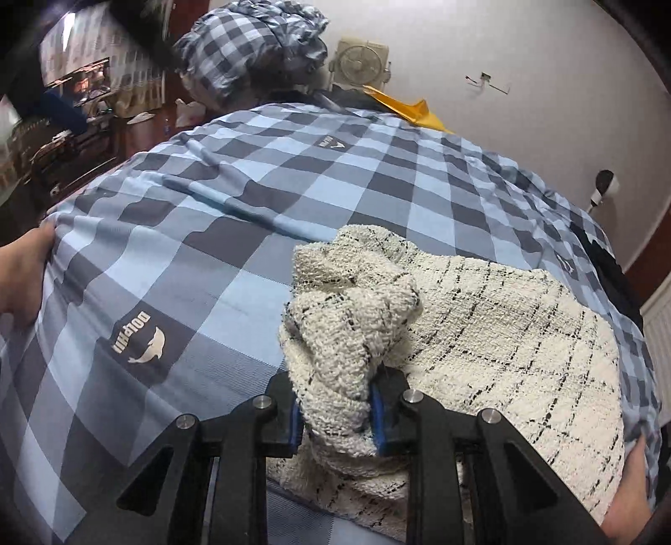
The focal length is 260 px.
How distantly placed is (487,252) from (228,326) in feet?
1.266

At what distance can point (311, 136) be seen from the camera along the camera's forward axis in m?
0.546

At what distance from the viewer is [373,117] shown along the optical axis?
737mm

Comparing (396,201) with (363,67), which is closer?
(396,201)

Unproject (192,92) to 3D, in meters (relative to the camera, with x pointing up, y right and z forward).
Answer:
(1.144, -0.836, 1.032)

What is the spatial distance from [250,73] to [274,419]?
161.9cm

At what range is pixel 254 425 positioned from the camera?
0.065 meters

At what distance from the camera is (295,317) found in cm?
10.0

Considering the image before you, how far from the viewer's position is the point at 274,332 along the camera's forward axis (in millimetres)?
216

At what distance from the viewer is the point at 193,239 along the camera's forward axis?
0.265 meters

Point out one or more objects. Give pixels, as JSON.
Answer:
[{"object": "small fan", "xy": [361, 59]}]

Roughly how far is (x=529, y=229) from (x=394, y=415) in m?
0.609

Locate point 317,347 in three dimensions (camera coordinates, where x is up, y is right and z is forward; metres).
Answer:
(-0.022, -0.006, 0.088)

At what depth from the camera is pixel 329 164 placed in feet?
1.480

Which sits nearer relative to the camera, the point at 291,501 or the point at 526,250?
the point at 291,501

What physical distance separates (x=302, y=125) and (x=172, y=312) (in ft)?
1.999

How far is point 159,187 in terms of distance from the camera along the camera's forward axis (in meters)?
0.324

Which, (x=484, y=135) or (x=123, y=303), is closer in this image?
(x=123, y=303)
